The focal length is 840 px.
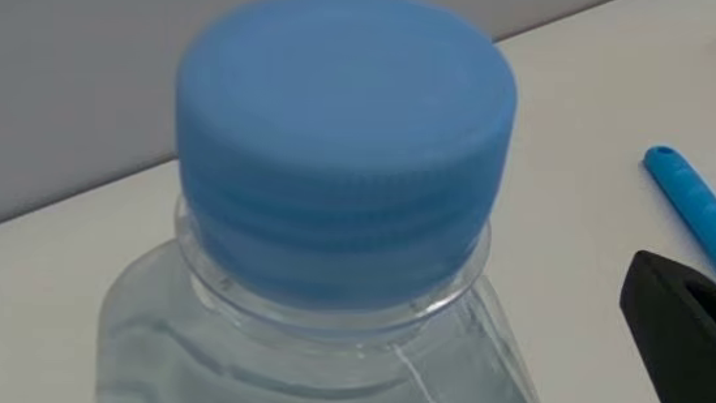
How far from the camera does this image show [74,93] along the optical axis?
0.303 meters

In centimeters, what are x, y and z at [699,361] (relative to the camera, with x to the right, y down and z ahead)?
(4.1, 2.0, 10.6)

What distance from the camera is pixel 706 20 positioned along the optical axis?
485 millimetres

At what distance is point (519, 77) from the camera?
42.7 cm

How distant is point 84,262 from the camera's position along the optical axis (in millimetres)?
302

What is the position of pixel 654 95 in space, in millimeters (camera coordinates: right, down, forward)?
(136, -47, 424)

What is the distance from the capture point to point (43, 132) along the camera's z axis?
11.94 inches

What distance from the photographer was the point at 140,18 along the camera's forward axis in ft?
0.997

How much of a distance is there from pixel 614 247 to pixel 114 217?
0.636ft

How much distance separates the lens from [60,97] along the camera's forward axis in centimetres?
30.0

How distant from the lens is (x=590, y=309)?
1.014 ft

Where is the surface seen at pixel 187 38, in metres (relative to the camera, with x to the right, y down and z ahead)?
(-0.065, -0.061, 0.322)

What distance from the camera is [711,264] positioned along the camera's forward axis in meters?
0.335
